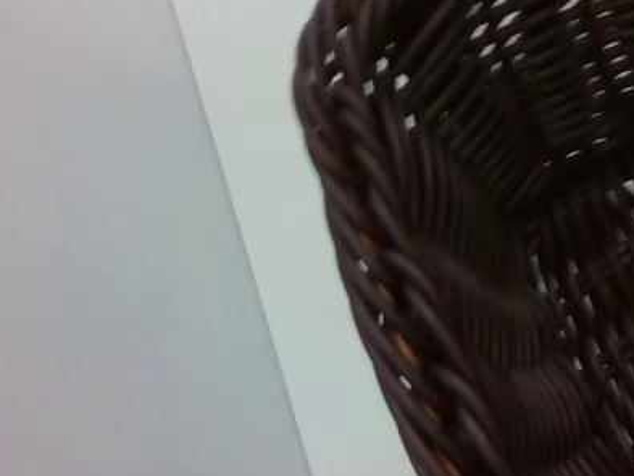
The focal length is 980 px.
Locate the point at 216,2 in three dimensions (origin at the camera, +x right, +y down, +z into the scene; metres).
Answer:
(-0.043, -0.103, 0.428)

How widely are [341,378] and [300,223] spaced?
0.064 meters

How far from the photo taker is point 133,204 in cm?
36.2

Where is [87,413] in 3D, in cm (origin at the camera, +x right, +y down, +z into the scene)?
(-6.9, 5.3, 30.1)

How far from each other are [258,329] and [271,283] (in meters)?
0.020

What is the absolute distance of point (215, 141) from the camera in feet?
1.369

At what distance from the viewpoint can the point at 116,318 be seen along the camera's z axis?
1.079 ft

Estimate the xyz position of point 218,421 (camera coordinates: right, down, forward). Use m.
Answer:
(-0.034, 0.064, 0.345)

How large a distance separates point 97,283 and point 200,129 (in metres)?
0.108

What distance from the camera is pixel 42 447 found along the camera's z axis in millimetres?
282

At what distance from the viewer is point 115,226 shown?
1.146 feet

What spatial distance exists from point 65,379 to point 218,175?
0.445ft

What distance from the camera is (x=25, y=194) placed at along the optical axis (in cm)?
32.6

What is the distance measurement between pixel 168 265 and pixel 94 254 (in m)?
0.034

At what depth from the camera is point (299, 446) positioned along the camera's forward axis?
37.4 centimetres

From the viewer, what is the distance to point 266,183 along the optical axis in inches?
15.80

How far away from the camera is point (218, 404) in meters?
0.349

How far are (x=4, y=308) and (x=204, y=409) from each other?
3.20 inches
